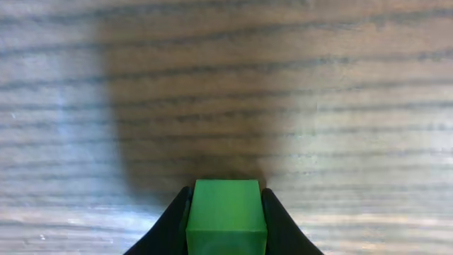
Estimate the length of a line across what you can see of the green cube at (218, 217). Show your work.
Physical size ≈ 2.4 cm
Opposite edges: (189, 217), (263, 217)
Size in pixels = 263 - 189 = 74 px
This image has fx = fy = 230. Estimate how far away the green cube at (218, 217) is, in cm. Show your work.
Depth = focal length · physical size / size in pixels = 230 · 2.4 / 74 = 7.5 cm
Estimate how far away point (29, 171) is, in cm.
9.7
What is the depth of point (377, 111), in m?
0.091
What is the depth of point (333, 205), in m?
0.107
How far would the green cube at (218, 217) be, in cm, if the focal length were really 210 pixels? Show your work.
Depth = focal length · physical size / size in pixels = 210 · 2.4 / 74 = 6.8 cm
